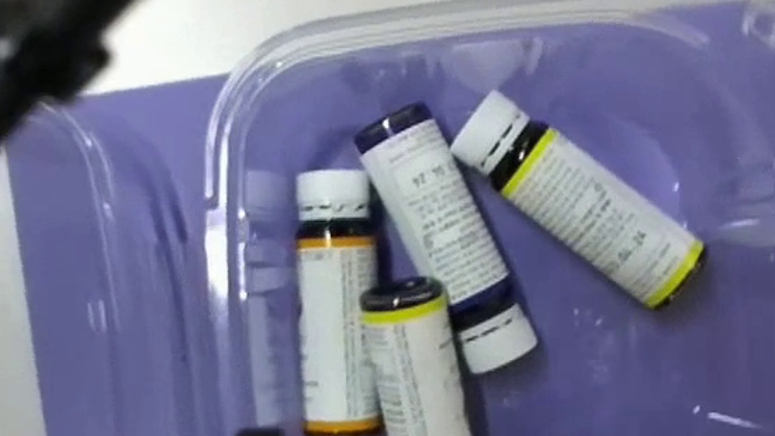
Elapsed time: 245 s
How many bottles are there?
There are four bottles.
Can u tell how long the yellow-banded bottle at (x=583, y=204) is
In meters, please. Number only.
0.076
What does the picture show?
Several small labelled bottles lie in a clear plastic container on a purple surface.
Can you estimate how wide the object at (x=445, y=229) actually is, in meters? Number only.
0.024
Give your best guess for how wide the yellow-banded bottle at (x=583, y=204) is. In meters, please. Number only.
0.024
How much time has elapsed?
245 seconds have elapsed.
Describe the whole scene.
Small dark bottles with white labels and coloured bands lie loosely in a clear container. The container rests on a purple surface, with a pale area beyond it. A blurry dark object shows at the upper left.
